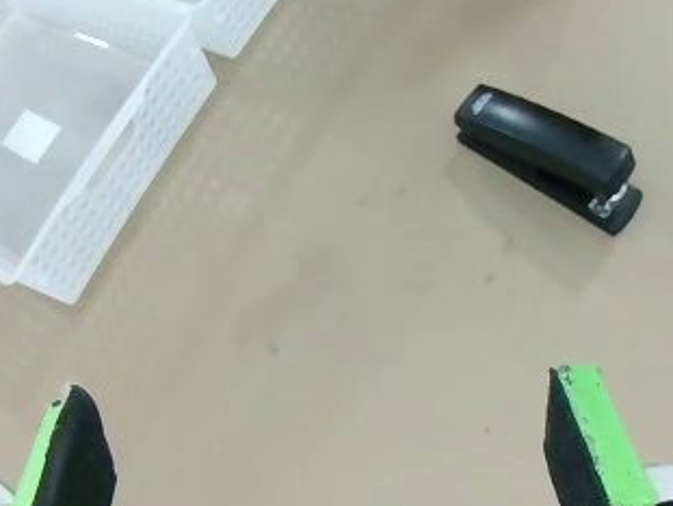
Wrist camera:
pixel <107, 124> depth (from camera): 57.5 centimetres
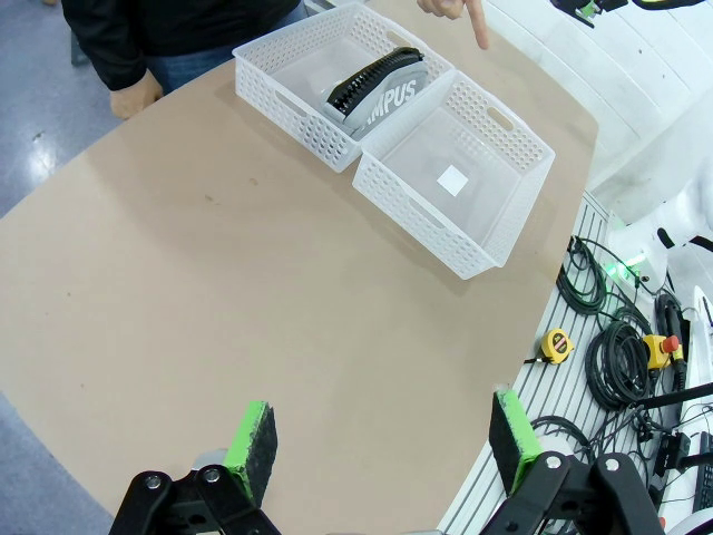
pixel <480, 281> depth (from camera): 51.8 centimetres
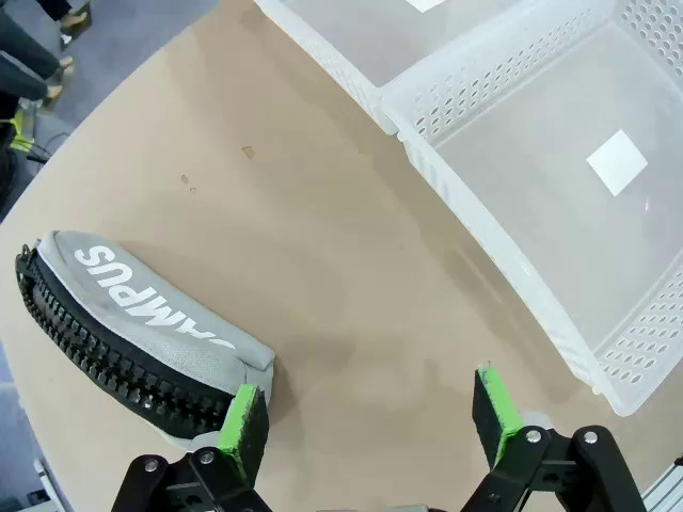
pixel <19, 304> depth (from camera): 32.1 centimetres
